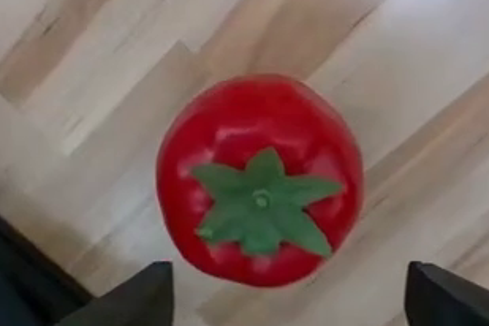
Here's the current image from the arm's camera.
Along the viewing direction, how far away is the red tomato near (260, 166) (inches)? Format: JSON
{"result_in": 6}

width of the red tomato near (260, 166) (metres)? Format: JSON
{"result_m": 0.06}

